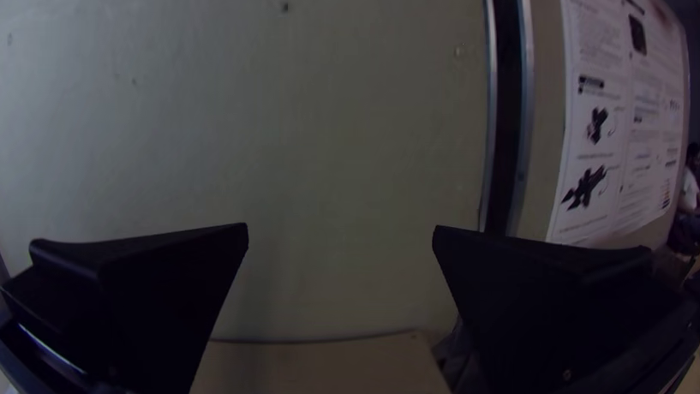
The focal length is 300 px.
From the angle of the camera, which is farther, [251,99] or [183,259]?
[251,99]

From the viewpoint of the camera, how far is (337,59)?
1.428 ft

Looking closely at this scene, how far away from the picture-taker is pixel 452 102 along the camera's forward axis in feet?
1.584

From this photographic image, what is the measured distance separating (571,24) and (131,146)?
951mm

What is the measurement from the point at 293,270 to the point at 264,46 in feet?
1.323

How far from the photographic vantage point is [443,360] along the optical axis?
70.9 cm

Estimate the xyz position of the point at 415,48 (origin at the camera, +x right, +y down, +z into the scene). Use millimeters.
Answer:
(113, -248, 445)

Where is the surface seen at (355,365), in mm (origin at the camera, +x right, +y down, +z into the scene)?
(13, 349, 535)

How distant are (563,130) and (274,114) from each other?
0.599 meters

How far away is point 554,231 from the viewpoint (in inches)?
23.81

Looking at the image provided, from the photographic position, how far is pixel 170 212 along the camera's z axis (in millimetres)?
480

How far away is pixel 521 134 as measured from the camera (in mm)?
509

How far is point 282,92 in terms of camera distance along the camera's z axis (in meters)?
0.441

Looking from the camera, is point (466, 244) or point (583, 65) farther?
point (583, 65)

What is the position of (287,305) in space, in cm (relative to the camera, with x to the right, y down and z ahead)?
(-12.6, 22.6, 57.1)

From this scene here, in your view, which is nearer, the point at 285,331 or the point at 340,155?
the point at 340,155

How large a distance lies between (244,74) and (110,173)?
343 mm

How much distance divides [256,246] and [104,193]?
1.127 feet

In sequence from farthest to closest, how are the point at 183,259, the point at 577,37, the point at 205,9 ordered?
the point at 577,37
the point at 205,9
the point at 183,259

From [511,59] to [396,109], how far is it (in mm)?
264

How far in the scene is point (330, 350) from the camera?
0.573 m

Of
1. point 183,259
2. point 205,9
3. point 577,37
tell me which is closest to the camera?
point 183,259

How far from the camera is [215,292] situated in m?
0.081
